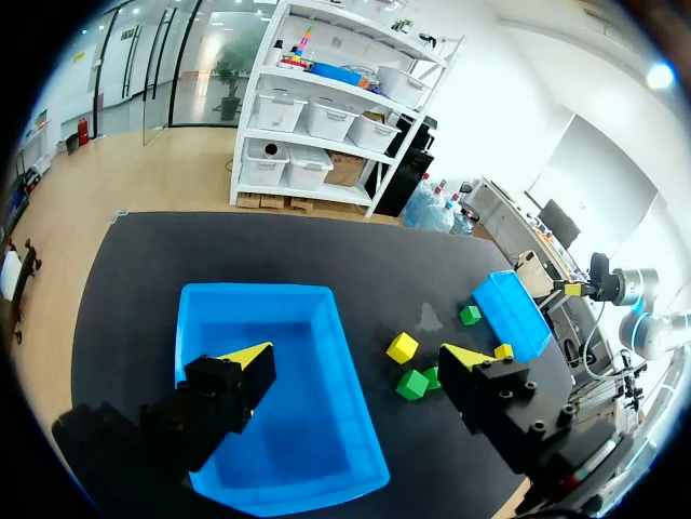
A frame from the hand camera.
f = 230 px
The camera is 0.275 m above the table.
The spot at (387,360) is 0.000 m above the table.
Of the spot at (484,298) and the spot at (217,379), the spot at (484,298) is lower.
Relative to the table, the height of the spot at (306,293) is 0.068 m.
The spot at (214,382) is 0.191 m above the table.
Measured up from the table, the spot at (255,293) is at 0.065 m.
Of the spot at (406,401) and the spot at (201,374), the spot at (406,401) is lower.
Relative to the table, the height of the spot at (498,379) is 0.229 m.
